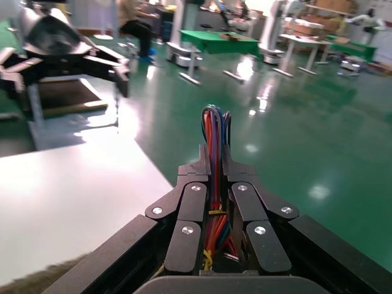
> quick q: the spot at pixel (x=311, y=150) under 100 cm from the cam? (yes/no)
No.
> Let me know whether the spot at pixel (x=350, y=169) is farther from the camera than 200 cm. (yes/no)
Yes.
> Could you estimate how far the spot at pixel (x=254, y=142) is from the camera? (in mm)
2851 mm.
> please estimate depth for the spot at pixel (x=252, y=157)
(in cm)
259.7 cm.
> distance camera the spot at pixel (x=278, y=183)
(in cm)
230.1 cm.
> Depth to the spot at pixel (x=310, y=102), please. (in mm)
4023 mm.
